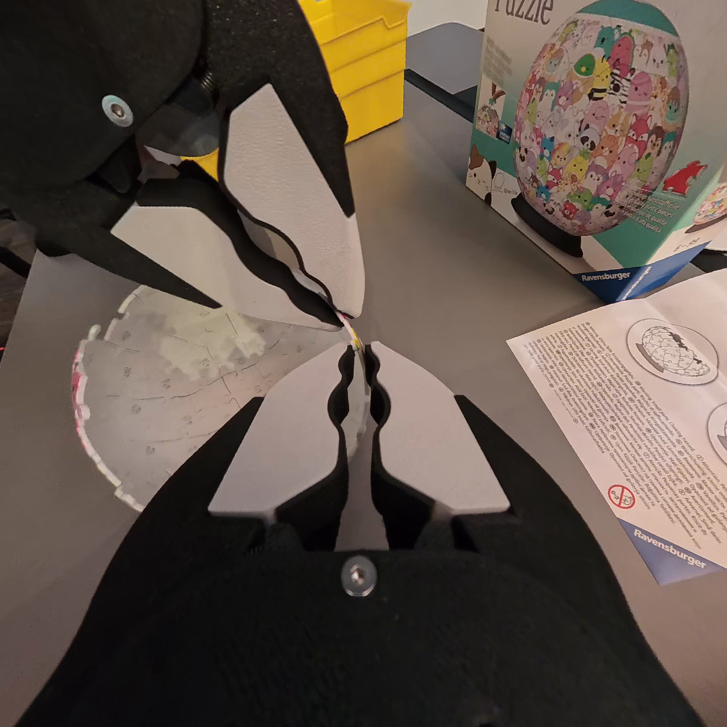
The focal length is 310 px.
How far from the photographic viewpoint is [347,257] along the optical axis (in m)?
0.115

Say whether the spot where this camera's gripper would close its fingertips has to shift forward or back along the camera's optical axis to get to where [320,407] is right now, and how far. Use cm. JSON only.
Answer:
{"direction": "back", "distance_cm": 5.4}

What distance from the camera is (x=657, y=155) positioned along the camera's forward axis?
6.26 inches

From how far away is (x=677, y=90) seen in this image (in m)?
0.141

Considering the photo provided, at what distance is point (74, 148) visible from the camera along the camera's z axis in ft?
0.240

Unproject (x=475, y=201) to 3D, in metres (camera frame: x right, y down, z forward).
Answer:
(0.112, -0.162, 0.305)

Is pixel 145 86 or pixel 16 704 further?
pixel 16 704

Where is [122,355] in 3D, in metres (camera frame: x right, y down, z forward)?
(-0.114, -0.004, 0.144)

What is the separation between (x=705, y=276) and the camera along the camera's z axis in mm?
214

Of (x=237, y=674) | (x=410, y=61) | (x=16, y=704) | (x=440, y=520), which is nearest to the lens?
(x=237, y=674)

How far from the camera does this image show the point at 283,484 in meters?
0.069

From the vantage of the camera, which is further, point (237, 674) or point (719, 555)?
point (719, 555)

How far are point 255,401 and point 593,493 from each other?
0.604 feet

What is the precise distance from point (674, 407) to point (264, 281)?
23.6cm

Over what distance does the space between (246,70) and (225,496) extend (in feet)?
0.323

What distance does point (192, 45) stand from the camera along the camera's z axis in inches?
2.57

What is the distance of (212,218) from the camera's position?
9.6cm

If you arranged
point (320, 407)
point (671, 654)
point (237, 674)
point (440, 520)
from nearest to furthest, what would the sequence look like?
point (237, 674) → point (440, 520) → point (320, 407) → point (671, 654)

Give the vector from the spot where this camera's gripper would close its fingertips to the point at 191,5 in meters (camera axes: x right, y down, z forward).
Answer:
(-0.033, -0.065, -0.084)

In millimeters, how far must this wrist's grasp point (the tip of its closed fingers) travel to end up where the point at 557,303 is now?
176

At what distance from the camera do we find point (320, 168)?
9.1 cm

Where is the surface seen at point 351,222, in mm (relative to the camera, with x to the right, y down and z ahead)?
(-4, -49, 106)

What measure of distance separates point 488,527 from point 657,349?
0.218 meters

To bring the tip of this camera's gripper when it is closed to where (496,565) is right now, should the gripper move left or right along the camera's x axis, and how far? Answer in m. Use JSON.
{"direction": "right", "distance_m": 0.024}

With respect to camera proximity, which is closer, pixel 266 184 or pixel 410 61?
pixel 266 184

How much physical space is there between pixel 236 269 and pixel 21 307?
1.343 ft

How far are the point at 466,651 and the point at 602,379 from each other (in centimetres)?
20.9
